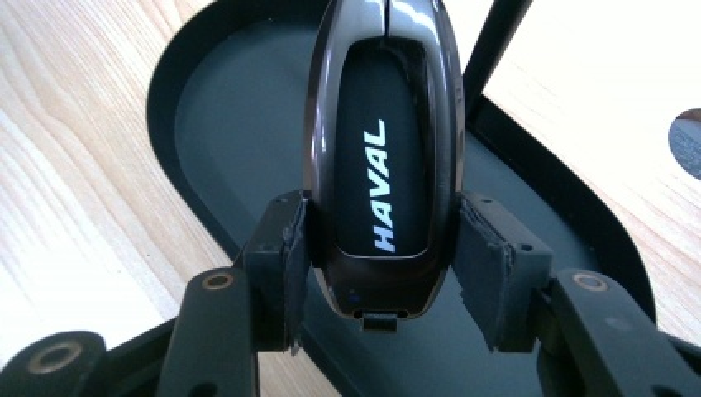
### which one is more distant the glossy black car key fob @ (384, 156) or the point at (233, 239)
the point at (233, 239)

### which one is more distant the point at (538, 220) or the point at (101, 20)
the point at (101, 20)

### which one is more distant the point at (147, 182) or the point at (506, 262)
the point at (147, 182)

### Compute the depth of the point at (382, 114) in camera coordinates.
3.5 inches

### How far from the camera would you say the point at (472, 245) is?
3.3 inches

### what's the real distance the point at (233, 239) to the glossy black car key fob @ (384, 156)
5.6 inches

